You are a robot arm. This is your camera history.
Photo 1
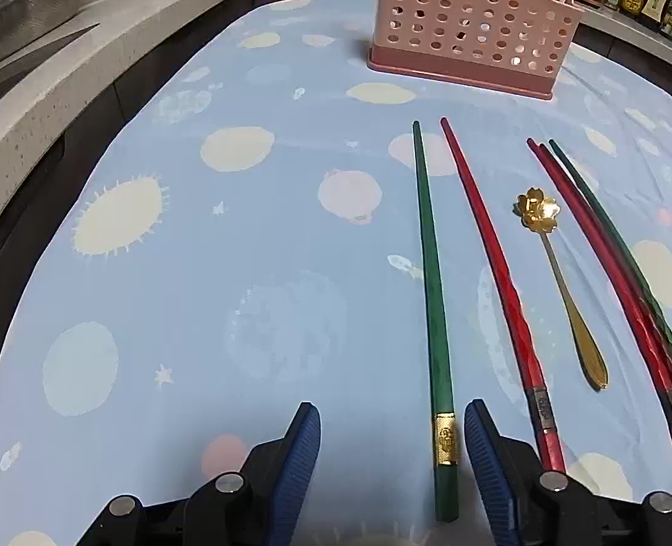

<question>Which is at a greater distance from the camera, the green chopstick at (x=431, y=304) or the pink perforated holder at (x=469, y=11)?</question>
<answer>The pink perforated holder</answer>
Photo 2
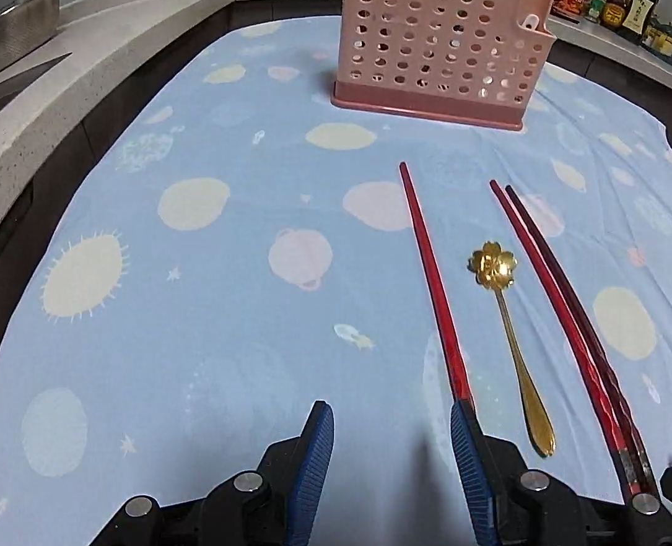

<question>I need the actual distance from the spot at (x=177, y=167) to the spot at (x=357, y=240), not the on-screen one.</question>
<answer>14.9 centimeters</answer>
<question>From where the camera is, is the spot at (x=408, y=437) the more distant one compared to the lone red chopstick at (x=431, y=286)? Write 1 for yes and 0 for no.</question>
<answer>0</answer>
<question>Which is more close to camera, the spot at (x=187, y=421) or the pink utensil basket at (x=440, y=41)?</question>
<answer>The spot at (x=187, y=421)</answer>
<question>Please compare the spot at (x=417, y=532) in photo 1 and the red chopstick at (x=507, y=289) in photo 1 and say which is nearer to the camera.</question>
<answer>The spot at (x=417, y=532) in photo 1</answer>
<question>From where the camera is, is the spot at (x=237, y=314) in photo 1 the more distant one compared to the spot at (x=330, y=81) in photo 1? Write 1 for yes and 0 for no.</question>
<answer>0</answer>
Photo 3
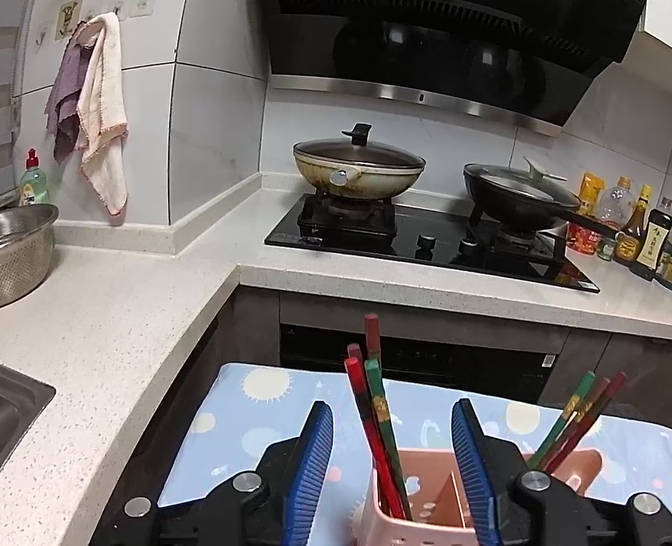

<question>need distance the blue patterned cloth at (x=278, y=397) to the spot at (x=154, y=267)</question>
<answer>35.4 centimeters</answer>
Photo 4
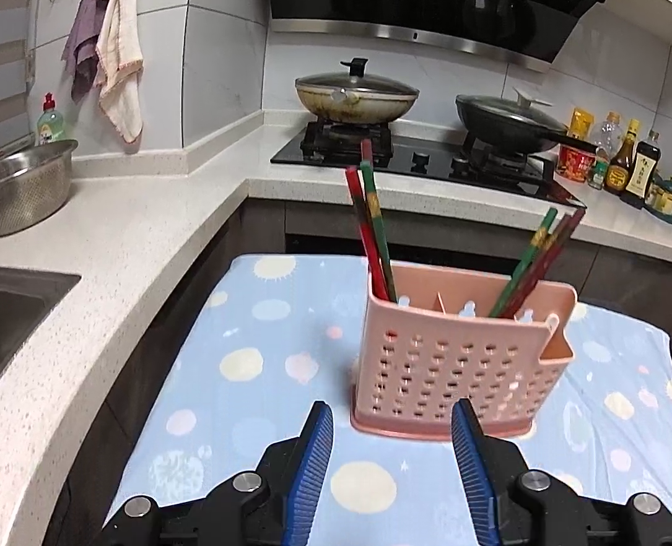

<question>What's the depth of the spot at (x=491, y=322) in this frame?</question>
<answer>24.6 centimeters</answer>
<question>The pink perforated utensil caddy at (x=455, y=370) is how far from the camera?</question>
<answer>27.4 centimeters</answer>
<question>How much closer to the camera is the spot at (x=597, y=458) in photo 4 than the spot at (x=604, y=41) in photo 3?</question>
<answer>32.9 centimeters</answer>
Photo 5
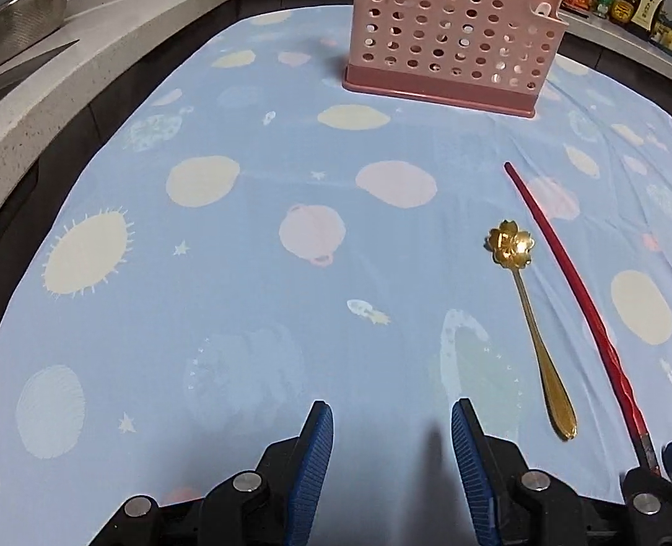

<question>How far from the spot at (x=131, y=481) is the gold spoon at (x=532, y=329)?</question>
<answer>19.2 centimeters</answer>
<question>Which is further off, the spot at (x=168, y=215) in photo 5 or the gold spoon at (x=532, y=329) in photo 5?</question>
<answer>The spot at (x=168, y=215) in photo 5</answer>
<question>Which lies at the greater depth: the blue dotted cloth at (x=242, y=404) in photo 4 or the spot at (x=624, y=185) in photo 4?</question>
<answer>The spot at (x=624, y=185) in photo 4</answer>
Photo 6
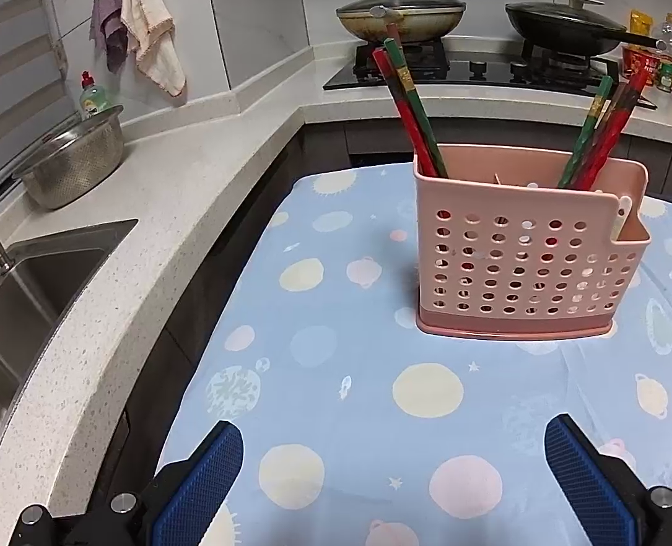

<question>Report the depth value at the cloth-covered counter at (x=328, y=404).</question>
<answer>28.0 centimeters</answer>
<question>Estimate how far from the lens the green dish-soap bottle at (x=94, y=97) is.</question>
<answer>69.6 centimeters</answer>
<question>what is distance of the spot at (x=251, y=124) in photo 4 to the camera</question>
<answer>109.3 centimeters</answer>
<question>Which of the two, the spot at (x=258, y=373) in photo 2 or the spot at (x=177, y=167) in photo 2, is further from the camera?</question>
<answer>The spot at (x=177, y=167) in photo 2</answer>
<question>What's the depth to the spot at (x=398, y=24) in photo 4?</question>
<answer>96.8 centimeters</answer>
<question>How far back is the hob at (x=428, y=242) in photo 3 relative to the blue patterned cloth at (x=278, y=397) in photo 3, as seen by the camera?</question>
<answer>33.4 centimeters</answer>
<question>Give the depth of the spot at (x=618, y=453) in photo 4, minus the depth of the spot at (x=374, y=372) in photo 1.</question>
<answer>14.6 centimeters</answer>
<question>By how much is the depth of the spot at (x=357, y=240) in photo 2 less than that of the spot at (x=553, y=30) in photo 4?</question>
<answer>61.9 centimeters</answer>
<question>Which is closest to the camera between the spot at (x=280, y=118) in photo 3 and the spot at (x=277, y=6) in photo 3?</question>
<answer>The spot at (x=277, y=6) in photo 3</answer>
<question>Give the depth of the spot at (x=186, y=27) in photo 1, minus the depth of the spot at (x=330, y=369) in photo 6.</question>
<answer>9.2 centimeters</answer>
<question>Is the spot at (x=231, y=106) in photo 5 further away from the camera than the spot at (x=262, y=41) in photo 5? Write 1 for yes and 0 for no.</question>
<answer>0</answer>
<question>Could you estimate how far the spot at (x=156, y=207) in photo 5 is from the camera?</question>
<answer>21.2 centimeters</answer>
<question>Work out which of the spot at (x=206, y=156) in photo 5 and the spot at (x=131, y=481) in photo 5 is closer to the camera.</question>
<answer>The spot at (x=131, y=481) in photo 5</answer>
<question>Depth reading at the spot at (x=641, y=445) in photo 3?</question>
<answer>38.2 centimeters</answer>
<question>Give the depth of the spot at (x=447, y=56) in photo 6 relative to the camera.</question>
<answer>93.8 centimeters</answer>
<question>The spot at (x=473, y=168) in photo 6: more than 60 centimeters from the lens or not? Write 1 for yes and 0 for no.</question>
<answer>0</answer>
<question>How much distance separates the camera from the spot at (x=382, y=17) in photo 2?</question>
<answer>25.4 centimeters</answer>
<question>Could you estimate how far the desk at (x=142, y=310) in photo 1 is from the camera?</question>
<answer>16.2 centimeters</answer>
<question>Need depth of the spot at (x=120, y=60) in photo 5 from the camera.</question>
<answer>31.1 centimeters</answer>
